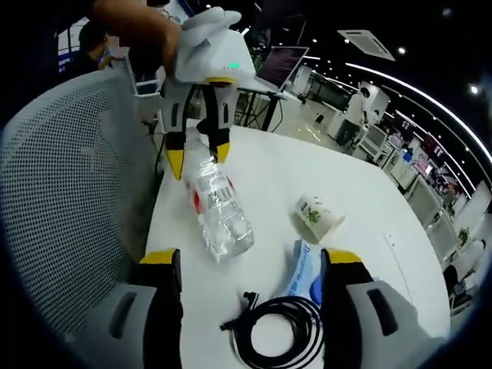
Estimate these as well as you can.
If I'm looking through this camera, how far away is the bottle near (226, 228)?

Approx. 17.6cm

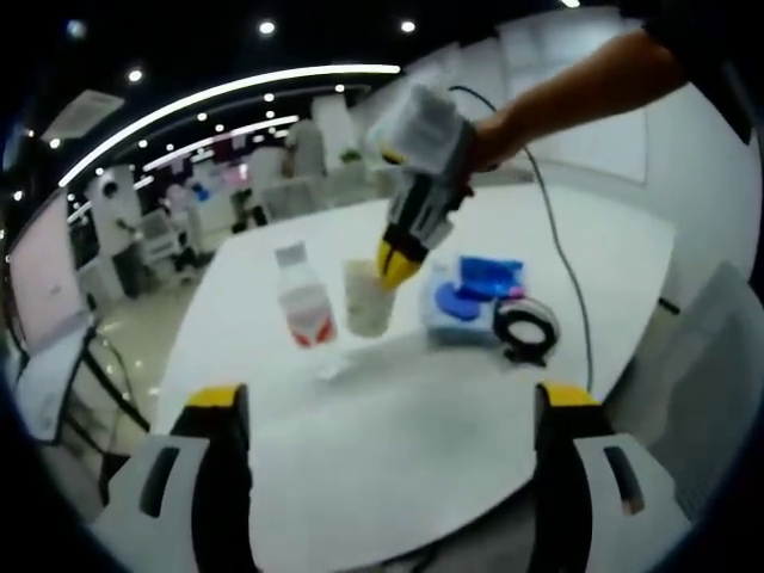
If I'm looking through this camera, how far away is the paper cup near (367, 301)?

Approx. 28.4cm

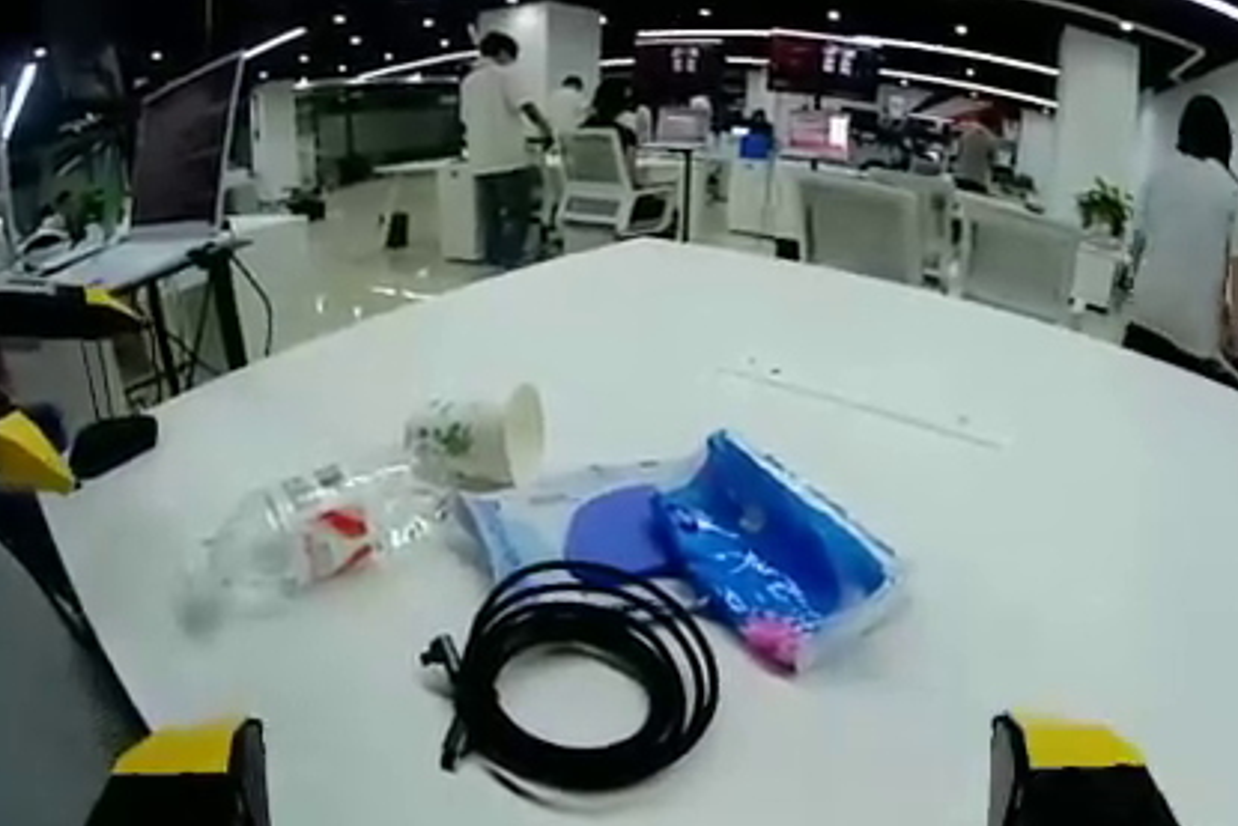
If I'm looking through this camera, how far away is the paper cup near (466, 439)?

Approx. 40.5cm

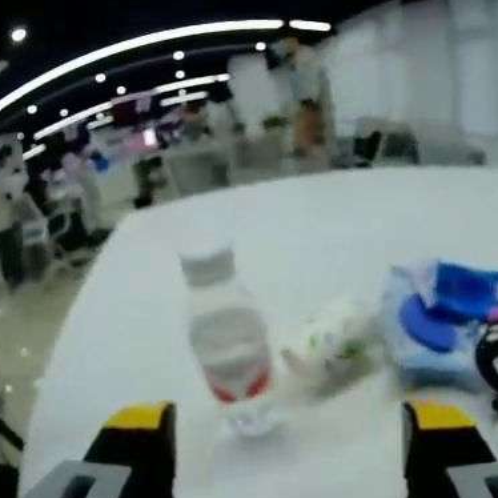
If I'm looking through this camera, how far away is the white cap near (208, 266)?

Approx. 15.1cm

